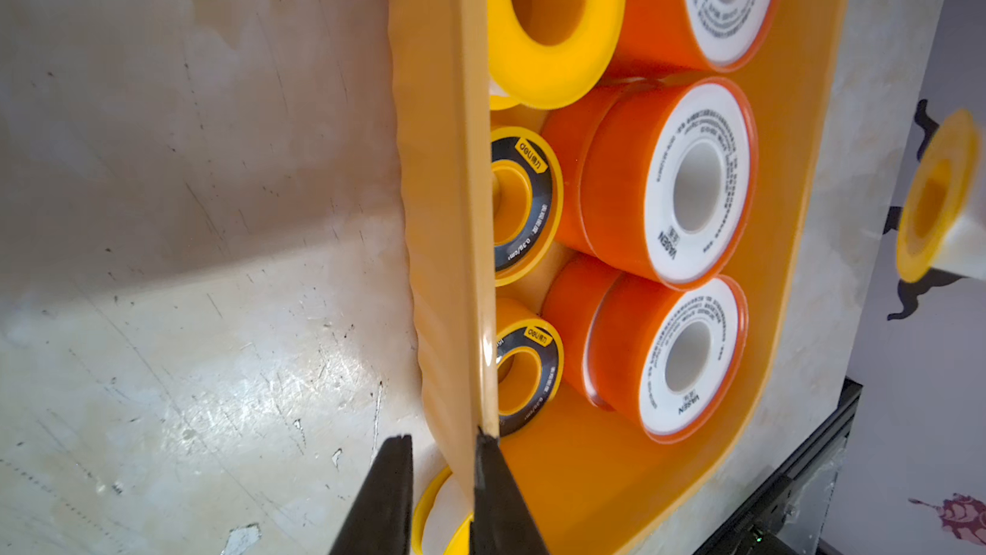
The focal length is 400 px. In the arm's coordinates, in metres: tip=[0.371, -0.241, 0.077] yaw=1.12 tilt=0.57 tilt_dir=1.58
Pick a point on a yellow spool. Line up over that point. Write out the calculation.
Yellow spool: at (523, 161)
Where the gripper would land: (351, 351)
Offset right in the picture ≈ 0.058 m
Offset up in the picture ≈ 0.064 m
Picture right, in the arm's axes = (cos(yaw), sin(yaw)) = (cos(1.12), sin(1.12)) = (0.436, 0.900)
Picture up, in the arm's axes = (-sin(yaw), cos(yaw)) = (-0.900, 0.436)
Move = offset right × picture right + offset up × picture up = 0.058 × (0.436, 0.900) + 0.064 × (-0.900, 0.436) = (-0.032, 0.080) m
Goal = tip + move = (0.371, -0.241) + (-0.032, 0.080) = (0.339, -0.161) m
Length of the move = √((-0.032)² + 0.080²) = 0.086 m
Lined up before moving (within 0.02 m)? 0.086 ≥ 0.02, so no
